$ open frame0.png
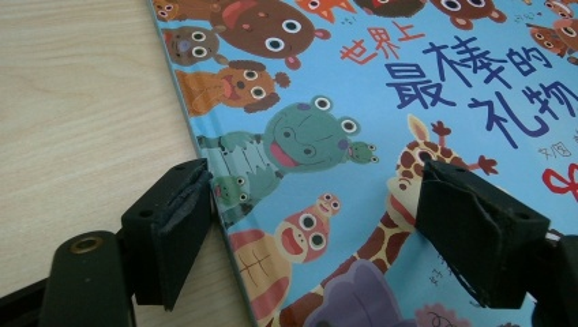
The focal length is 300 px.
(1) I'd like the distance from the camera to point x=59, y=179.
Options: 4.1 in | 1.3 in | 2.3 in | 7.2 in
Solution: 4.1 in
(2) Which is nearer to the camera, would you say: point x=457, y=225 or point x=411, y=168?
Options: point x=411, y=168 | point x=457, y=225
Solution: point x=457, y=225
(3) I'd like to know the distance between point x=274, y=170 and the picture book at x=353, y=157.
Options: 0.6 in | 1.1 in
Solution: 1.1 in
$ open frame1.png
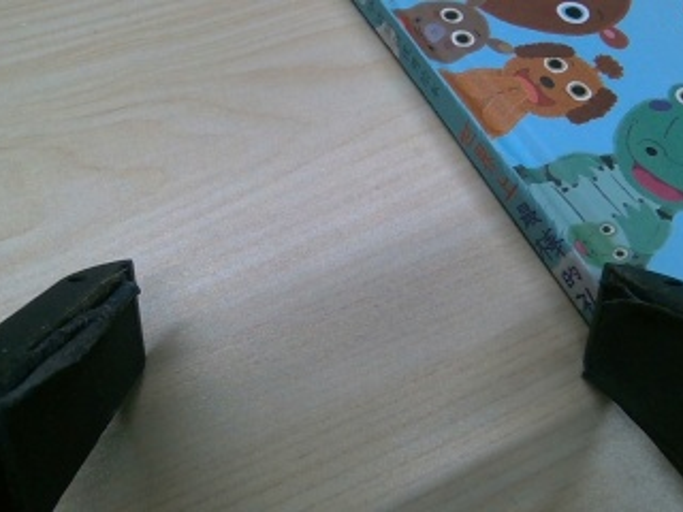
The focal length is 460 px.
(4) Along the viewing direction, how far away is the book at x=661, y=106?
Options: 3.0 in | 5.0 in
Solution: 5.0 in
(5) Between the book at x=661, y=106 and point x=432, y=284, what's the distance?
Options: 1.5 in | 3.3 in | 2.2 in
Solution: 3.3 in
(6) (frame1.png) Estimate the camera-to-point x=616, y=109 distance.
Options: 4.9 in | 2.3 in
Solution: 4.9 in
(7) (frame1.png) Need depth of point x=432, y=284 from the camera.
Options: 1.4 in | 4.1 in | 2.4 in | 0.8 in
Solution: 4.1 in
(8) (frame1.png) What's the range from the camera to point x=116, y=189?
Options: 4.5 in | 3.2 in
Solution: 4.5 in
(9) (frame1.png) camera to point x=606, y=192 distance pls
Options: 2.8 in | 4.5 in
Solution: 4.5 in
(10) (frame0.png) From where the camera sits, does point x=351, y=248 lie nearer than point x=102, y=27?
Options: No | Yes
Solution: Yes
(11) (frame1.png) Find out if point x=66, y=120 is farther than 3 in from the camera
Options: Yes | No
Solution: Yes
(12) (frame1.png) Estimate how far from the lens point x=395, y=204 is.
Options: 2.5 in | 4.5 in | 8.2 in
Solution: 4.5 in
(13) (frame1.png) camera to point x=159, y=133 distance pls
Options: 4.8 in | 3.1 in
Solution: 4.8 in
